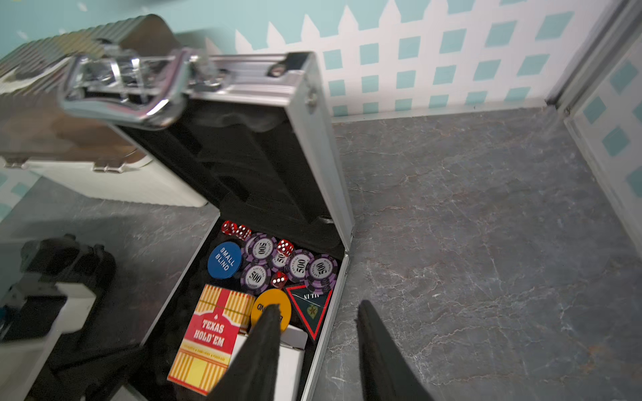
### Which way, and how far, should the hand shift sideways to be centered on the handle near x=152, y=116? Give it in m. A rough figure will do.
left 0.08

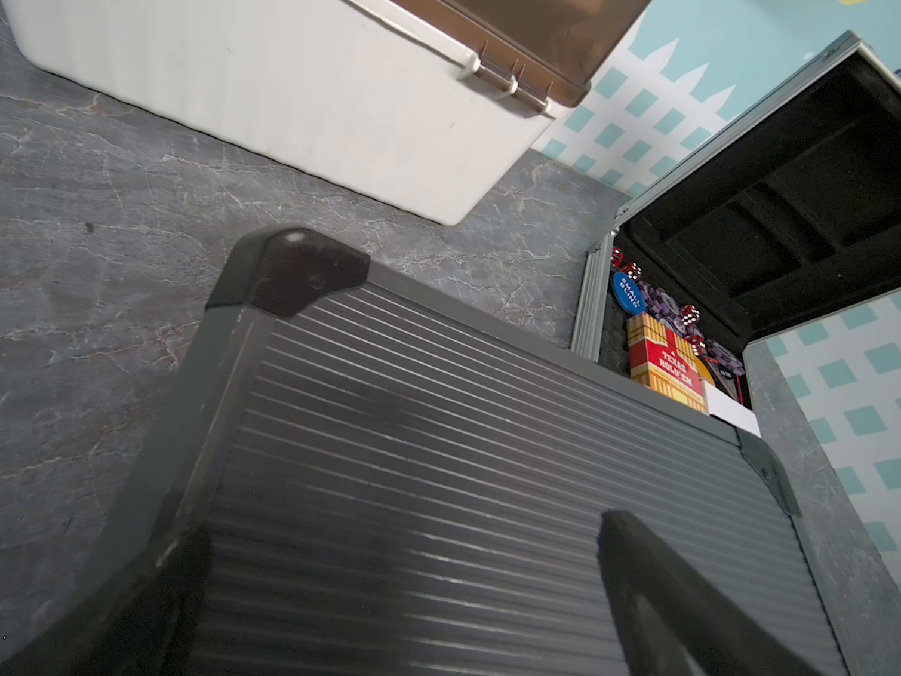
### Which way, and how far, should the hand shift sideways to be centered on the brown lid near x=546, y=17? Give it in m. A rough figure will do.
right 0.08

